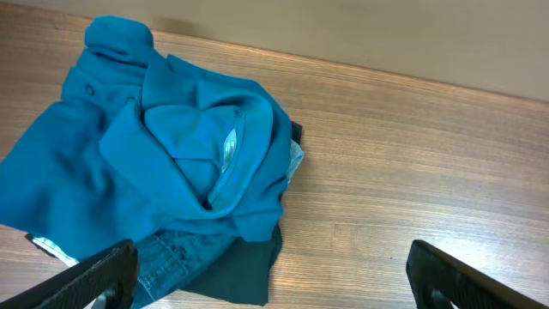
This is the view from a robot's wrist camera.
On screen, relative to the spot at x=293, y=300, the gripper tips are higher.
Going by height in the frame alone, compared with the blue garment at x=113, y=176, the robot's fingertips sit lower.
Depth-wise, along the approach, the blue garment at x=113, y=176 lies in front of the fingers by 172 mm.
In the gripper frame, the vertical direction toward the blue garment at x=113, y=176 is down.
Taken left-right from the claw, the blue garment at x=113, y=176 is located 164 mm left.
